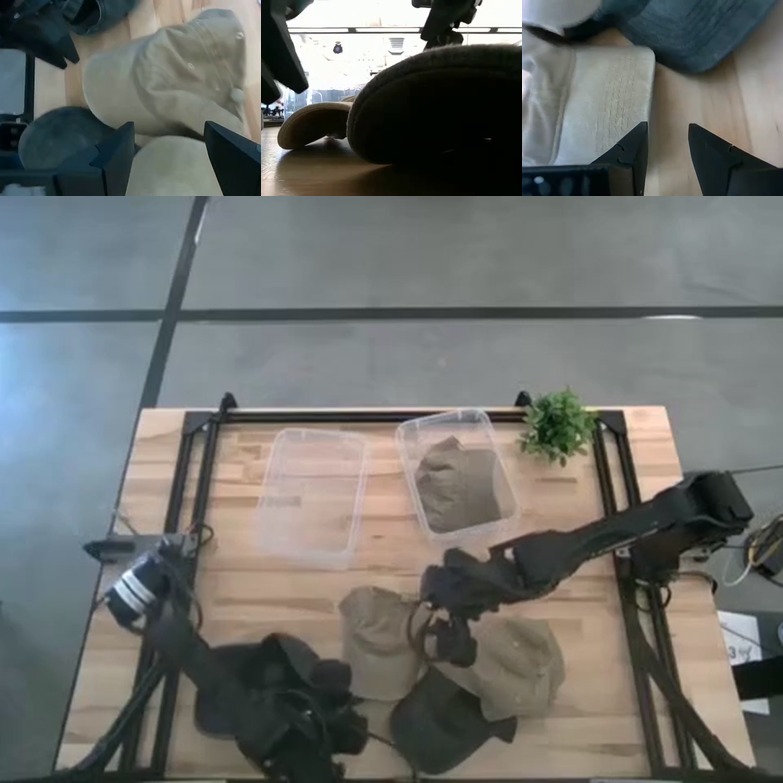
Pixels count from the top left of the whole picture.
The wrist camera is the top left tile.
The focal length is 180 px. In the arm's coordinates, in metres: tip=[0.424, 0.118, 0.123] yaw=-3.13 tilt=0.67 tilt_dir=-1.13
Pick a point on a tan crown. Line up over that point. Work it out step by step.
Tan crown: pixel (173, 78)
Going straight down, the gripper lands at: (192, 138)
Offset right in the image ≈ -0.016 m
Offset up in the image ≈ 0.063 m
Image right, in the arm's axes = (cos(yaw), sin(yaw)) = (cos(-3.13), sin(-3.13)) = (-1.000, -0.012)
Image up, in the arm's axes = (-sin(yaw), cos(yaw)) = (0.012, -1.000)
Move = offset right · image right + offset up · image up = -0.016 · (-1.000, -0.012) + 0.063 · (0.012, -1.000) = (0.017, -0.063) m
Target = tip + move = (0.424, 0.118) + (0.017, -0.063) = (0.441, 0.055) m
Distance to move = √(0.017² + (-0.063)²) = 0.065 m
Lined up to begin with (within 0.02 m)? 0.065 ≥ 0.02, so no
